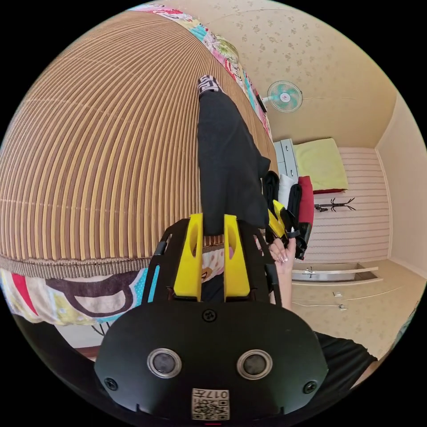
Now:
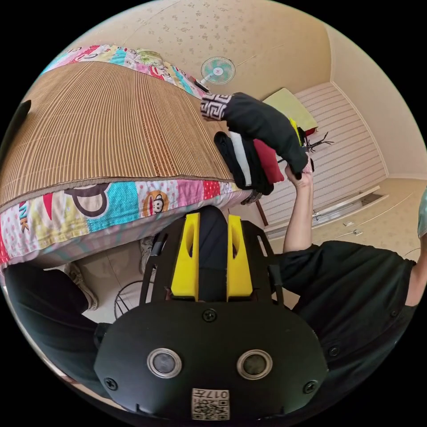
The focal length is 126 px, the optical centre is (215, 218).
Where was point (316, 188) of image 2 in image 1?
[321, 244]
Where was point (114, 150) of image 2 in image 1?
[161, 191]
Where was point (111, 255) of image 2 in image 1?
hidden
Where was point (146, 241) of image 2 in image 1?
hidden
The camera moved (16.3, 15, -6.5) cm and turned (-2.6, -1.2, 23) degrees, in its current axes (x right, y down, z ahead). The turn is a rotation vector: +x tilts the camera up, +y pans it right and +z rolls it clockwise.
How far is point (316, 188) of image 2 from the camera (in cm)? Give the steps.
In image 1: (321, 244)
Lens distortion: too large to triangulate
Depth ≈ 189.8 cm
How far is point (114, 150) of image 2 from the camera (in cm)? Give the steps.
In image 1: (161, 191)
Lens distortion: too large to triangulate
Depth ≈ 21.6 cm
